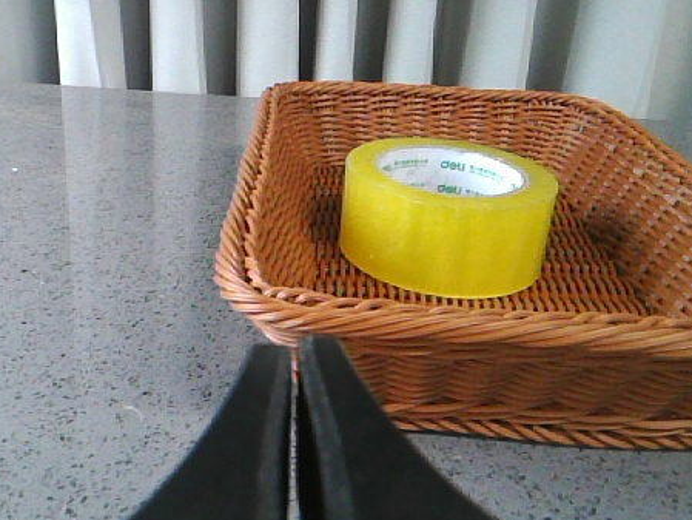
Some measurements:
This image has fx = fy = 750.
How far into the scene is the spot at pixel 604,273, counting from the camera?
Roughly 42.2 cm from the viewpoint.
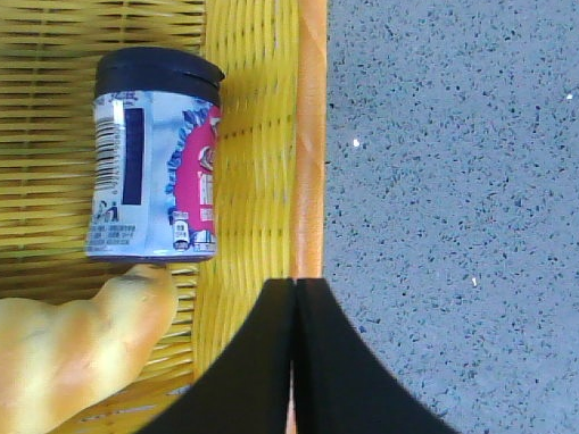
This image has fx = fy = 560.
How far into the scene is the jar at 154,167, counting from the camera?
Roughly 20.3 cm from the viewpoint.
